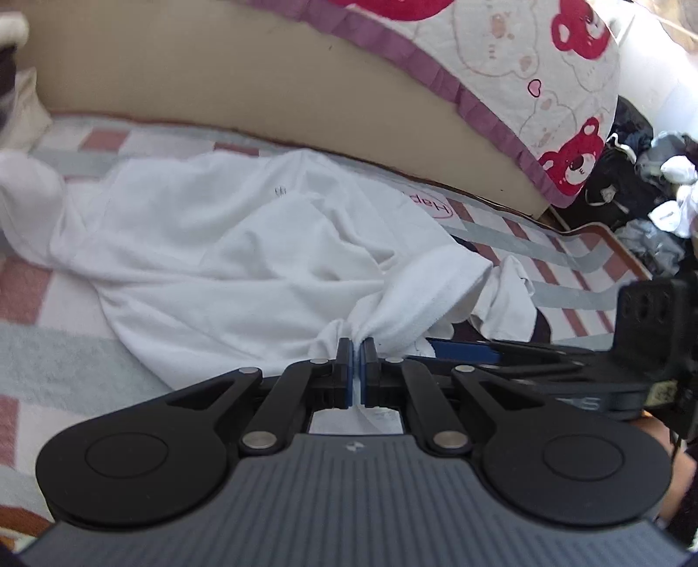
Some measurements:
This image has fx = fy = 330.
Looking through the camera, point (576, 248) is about 84.0cm away.
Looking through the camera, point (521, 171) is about 65.8cm away.
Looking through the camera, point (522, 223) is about 77.1cm away.
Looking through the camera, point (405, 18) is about 37.3cm away.
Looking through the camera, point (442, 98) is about 49.3cm away.
